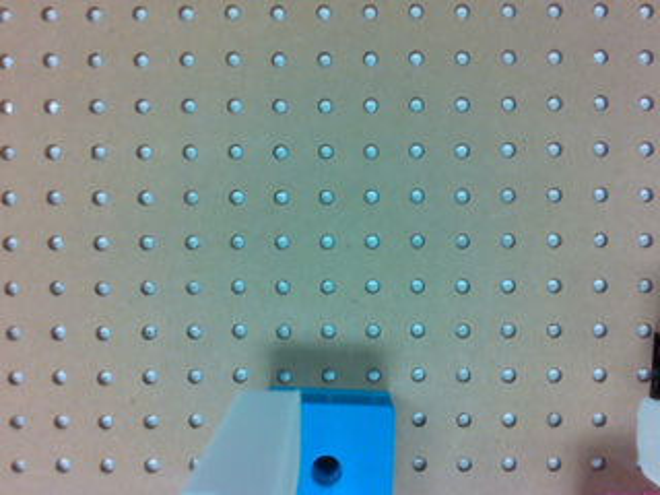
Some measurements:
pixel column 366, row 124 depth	35.1 cm.
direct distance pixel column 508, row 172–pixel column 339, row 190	9.4 cm.
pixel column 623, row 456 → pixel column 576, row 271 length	10.9 cm.
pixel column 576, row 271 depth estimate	35.4 cm.
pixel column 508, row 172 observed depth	35.2 cm.
